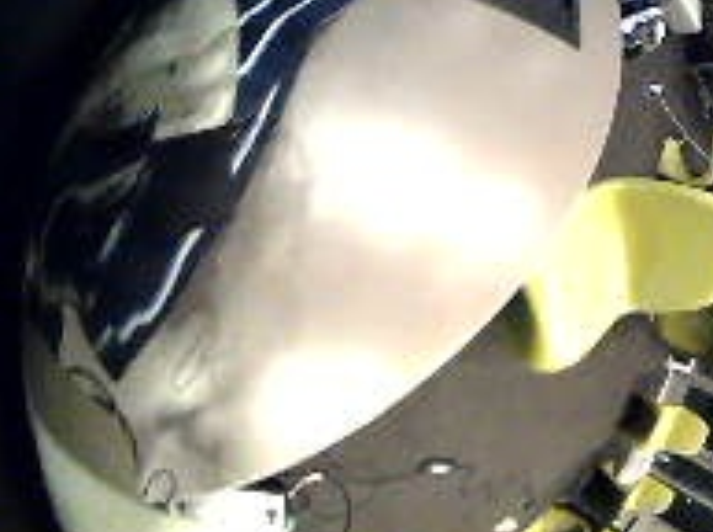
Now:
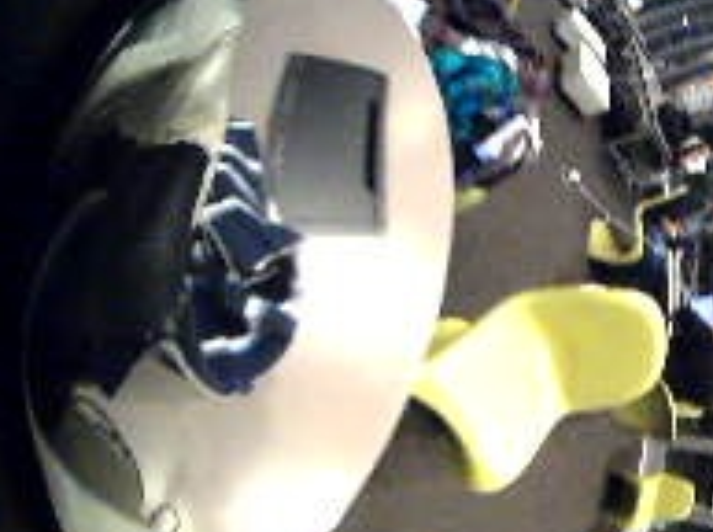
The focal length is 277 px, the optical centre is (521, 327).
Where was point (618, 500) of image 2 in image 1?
[638, 421]
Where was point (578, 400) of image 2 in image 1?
[642, 300]
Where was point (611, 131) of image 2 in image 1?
[694, 55]
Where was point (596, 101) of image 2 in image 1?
[688, 21]
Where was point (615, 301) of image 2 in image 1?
[710, 203]
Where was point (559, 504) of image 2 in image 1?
[585, 410]
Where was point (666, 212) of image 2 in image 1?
out of view
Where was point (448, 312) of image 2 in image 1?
hidden
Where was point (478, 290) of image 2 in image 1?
hidden
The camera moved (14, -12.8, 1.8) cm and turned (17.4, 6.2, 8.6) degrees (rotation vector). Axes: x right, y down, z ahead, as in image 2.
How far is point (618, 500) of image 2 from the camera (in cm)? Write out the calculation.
Same point in image 1: (638, 421)
Lens distortion: too large to triangulate
Depth by eye ≈ 225.9 cm
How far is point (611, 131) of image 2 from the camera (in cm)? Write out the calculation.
Same point in image 1: (694, 55)
Lens distortion: too large to triangulate
Depth by eye ≈ 276.5 cm
